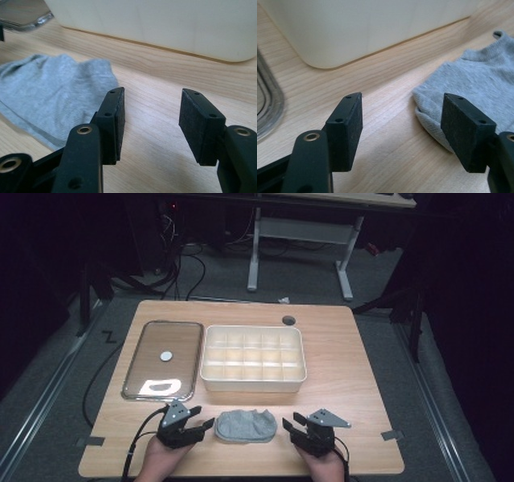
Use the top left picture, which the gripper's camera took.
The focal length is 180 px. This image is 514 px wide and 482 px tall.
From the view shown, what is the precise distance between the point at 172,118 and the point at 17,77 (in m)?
0.176

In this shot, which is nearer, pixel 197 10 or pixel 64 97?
pixel 197 10

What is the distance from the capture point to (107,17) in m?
0.200

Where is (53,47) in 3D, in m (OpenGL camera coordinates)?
(-0.103, 0.067, -0.246)

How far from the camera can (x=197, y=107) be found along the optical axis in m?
0.071

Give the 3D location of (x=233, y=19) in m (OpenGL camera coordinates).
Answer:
(0.079, 0.058, -0.126)

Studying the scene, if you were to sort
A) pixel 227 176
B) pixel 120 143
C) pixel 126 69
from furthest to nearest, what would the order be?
pixel 126 69, pixel 120 143, pixel 227 176

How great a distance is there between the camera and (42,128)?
0.513 ft

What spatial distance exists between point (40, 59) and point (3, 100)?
0.203ft

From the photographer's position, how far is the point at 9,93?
7.44 inches

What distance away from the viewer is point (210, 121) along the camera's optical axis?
0.064m

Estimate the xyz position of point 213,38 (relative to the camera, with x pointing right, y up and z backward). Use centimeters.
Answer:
(7.4, 5.0, -14.8)

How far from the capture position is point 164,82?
0.537 feet

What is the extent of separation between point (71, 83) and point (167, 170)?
0.120 meters

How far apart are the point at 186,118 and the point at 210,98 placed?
0.072m

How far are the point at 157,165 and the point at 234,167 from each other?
0.225 feet

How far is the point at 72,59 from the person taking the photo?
0.653ft

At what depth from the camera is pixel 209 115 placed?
65mm

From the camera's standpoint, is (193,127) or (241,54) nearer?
(193,127)

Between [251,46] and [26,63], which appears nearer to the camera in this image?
[251,46]

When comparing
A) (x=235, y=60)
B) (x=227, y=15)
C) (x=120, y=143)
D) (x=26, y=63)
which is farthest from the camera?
(x=26, y=63)

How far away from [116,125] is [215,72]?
0.124 metres

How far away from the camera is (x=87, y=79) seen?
0.173 m
